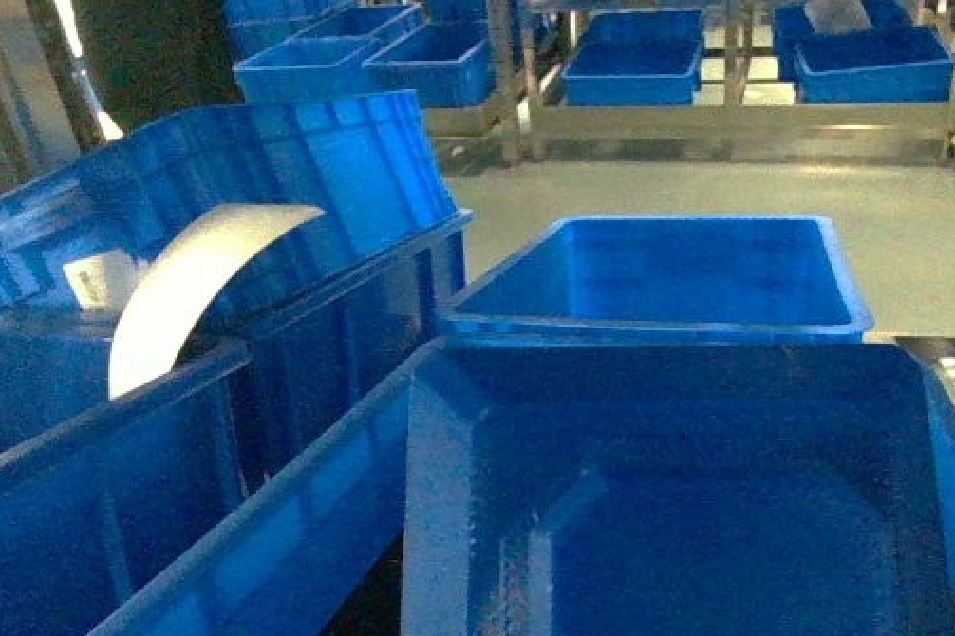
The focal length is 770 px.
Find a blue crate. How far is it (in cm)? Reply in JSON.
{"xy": [604, 278], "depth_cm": 97.1}
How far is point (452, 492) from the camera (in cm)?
6.3
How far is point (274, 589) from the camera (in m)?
0.338
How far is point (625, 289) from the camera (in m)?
0.968
